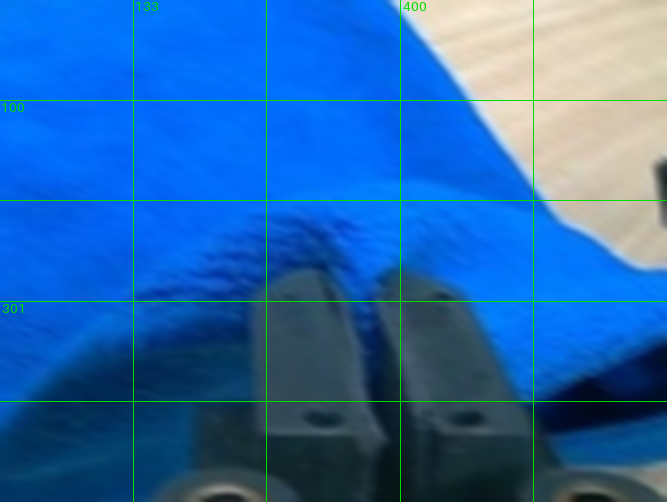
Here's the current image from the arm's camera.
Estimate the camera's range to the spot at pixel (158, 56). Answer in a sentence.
Along the camera's viewing axis, the spot at pixel (158, 56) is 31 centimeters out.

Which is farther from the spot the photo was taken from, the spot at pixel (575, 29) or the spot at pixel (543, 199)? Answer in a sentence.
Between the spot at pixel (575, 29) and the spot at pixel (543, 199), the more distant from the lens is the spot at pixel (575, 29).

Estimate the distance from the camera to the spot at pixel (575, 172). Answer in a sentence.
Seen from the camera, the spot at pixel (575, 172) lies at a depth of 34 centimeters.

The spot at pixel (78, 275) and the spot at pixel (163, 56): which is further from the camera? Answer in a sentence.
Of the spot at pixel (78, 275) and the spot at pixel (163, 56), the more distant from the viewpoint is the spot at pixel (163, 56).

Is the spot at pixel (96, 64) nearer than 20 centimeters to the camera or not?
No

